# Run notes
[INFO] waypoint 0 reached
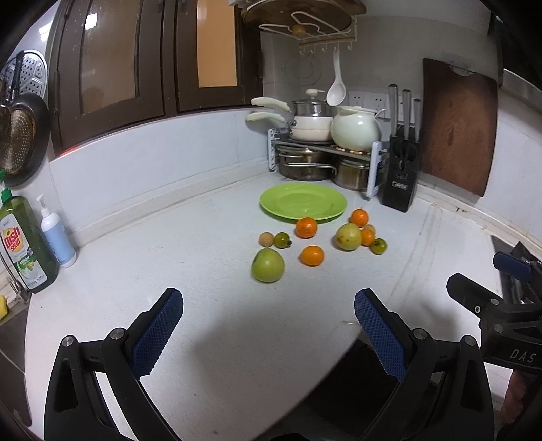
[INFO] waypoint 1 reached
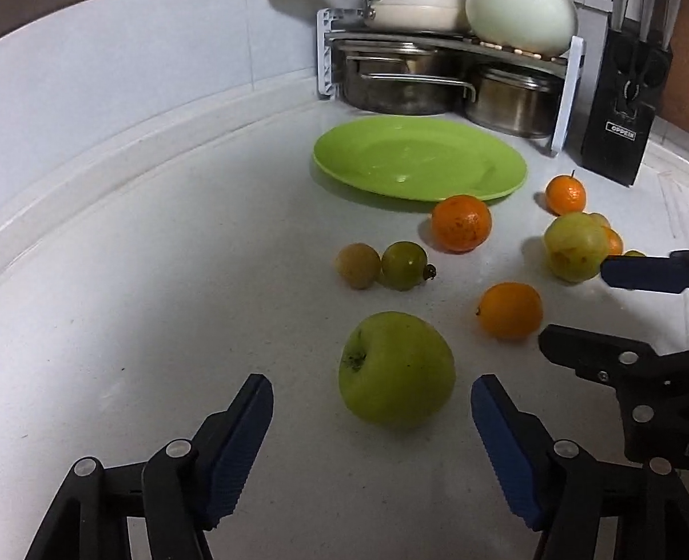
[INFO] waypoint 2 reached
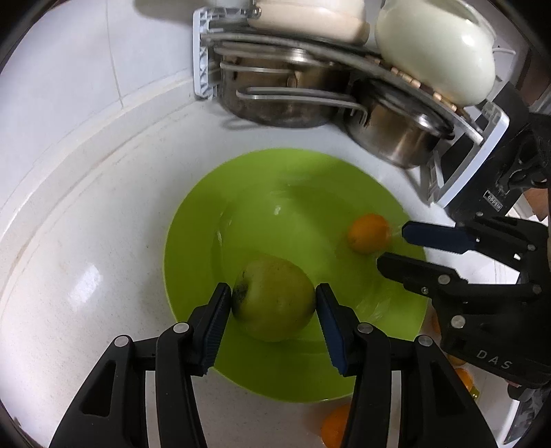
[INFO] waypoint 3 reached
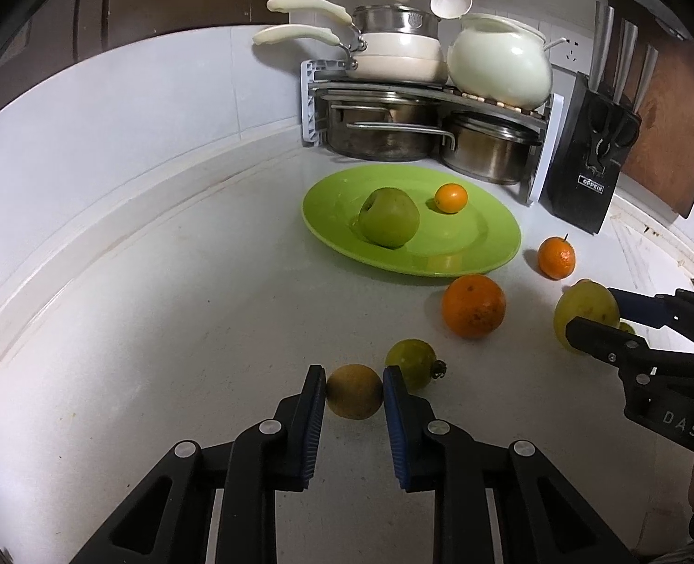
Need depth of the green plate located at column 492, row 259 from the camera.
21.3 cm
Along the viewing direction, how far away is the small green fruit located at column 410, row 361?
13.9 cm
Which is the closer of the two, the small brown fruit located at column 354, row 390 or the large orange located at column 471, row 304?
The small brown fruit
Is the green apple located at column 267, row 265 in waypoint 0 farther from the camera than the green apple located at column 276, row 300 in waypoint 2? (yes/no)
Yes
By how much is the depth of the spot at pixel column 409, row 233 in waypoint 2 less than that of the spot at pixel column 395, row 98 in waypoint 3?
20.9 cm
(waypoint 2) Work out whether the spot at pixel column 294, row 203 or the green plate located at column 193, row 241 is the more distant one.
The spot at pixel column 294, row 203
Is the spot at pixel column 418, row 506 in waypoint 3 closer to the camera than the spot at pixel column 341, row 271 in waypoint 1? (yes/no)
Yes
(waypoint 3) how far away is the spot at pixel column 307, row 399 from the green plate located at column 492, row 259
19.1 cm
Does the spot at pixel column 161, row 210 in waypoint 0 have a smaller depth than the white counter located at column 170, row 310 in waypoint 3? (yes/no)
No
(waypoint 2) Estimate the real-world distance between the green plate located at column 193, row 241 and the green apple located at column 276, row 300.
8.3 cm
